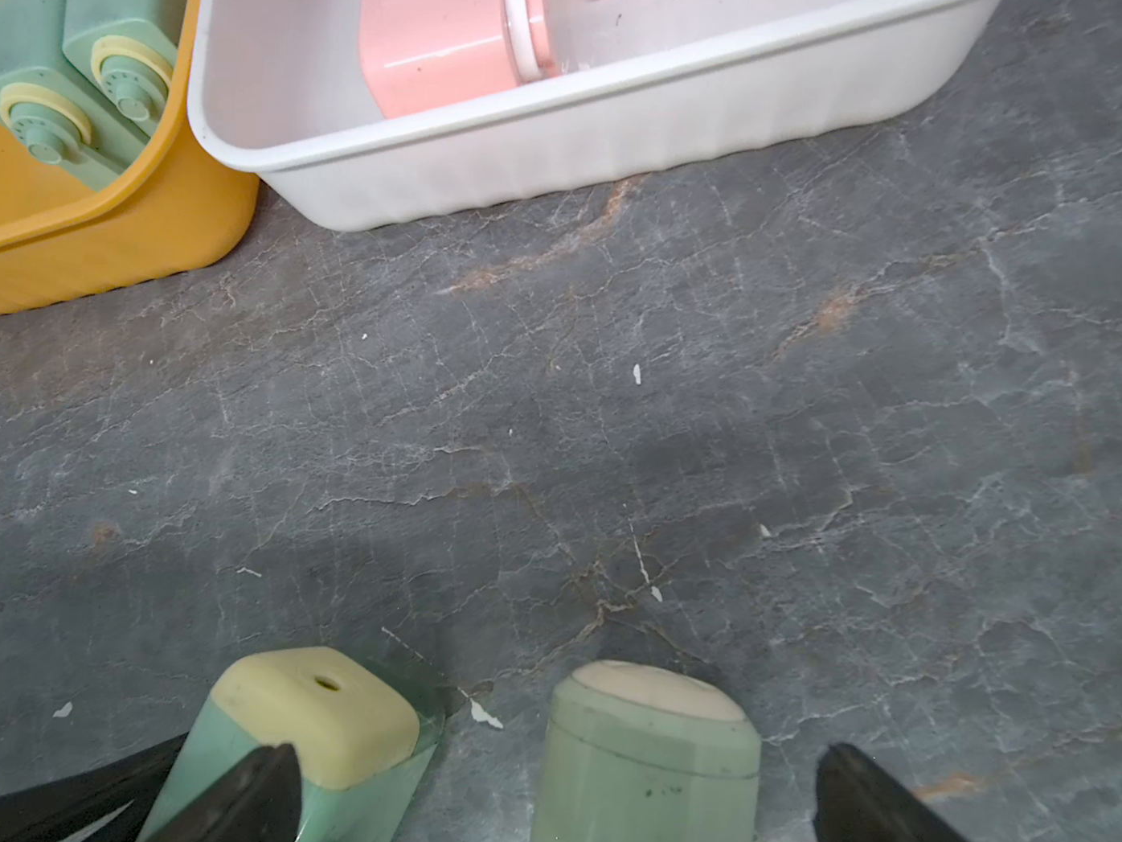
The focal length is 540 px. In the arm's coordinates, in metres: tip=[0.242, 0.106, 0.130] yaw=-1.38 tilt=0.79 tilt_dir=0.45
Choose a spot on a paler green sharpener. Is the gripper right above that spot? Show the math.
Paler green sharpener: at (633, 819)
Spot straight below the gripper: (593, 738)
Error right in the image ≈ 0.009 m
Error up in the image ≈ -0.015 m
Image right, in the arm's axes = (cos(yaw), sin(yaw)) = (cos(-1.38), sin(-1.38)) = (0.190, -0.982)
Image up, in the arm's axes = (-sin(yaw), cos(yaw)) = (0.982, 0.190)
Move = error right × image right + error up × image up = 0.009 × (0.190, -0.982) + (-0.015) × (0.982, 0.190) = (-0.013, -0.012) m
Target = tip + move = (0.242, 0.106) + (-0.013, -0.012) = (0.229, 0.094) m
Length of the move = √((-0.013)² + (-0.012)²) = 0.018 m
Lined up (within 0.02 m)? 0.018 < 0.02, so yes
